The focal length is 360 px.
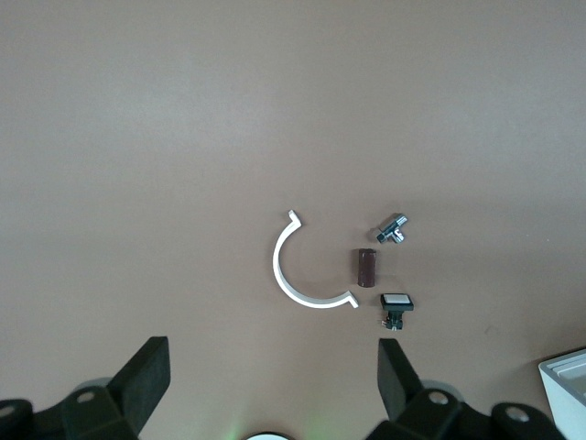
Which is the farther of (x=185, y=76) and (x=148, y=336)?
(x=148, y=336)

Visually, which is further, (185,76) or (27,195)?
(27,195)

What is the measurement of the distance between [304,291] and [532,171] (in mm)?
428

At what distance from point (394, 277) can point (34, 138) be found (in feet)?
2.16

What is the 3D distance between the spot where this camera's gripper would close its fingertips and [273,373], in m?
0.55

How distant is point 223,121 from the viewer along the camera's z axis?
22.76 inches

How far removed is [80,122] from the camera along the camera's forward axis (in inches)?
23.10

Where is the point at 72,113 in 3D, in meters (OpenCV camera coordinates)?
(-0.371, -0.184, 0.584)

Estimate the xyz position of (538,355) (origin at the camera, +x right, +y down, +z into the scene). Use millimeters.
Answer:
(443, 239, 641)

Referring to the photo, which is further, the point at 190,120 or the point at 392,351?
the point at 190,120

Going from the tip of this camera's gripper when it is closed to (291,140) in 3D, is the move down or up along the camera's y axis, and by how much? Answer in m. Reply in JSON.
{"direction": "up", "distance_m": 0.198}

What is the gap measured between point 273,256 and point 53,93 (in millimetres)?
452

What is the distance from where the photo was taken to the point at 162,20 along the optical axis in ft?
1.81

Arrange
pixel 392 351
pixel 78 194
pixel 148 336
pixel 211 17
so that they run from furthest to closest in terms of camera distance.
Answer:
pixel 148 336
pixel 78 194
pixel 211 17
pixel 392 351

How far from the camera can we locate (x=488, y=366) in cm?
64.8

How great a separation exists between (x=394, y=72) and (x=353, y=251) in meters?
0.30

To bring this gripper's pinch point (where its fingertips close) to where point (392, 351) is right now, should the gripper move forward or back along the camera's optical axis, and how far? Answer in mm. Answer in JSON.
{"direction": "back", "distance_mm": 28}

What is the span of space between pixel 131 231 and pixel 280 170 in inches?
11.20

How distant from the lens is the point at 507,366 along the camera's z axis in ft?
2.12

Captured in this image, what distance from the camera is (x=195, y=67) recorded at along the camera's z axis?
1.847 feet

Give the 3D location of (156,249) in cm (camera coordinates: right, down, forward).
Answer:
(-24.7, 4.6, 62.7)

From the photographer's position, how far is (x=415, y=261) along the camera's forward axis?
24.15 inches

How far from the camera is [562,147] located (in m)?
0.57

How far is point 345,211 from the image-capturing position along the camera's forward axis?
600 millimetres

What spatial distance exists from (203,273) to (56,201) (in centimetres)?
28.6

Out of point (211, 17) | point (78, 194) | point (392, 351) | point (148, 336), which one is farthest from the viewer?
point (148, 336)

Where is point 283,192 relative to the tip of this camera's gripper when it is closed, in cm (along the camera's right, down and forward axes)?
(-1.1, -11.4, 43.4)
